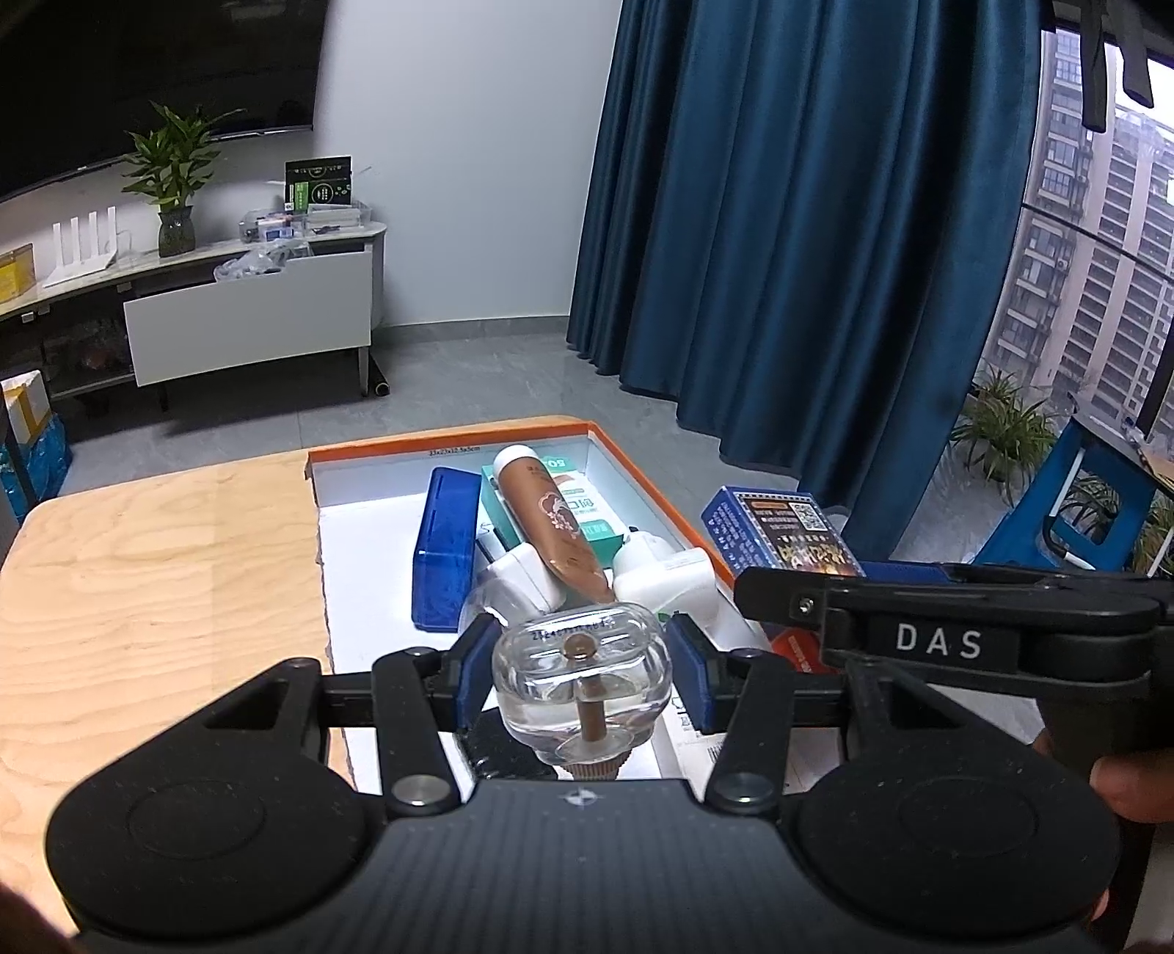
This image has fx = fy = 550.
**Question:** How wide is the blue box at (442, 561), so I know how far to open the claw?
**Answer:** Around 3 cm.

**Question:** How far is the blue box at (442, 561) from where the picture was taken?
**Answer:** Around 28 cm.

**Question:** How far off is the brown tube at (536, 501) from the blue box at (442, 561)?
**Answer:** Around 7 cm.

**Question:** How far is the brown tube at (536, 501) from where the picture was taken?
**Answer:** Around 32 cm.

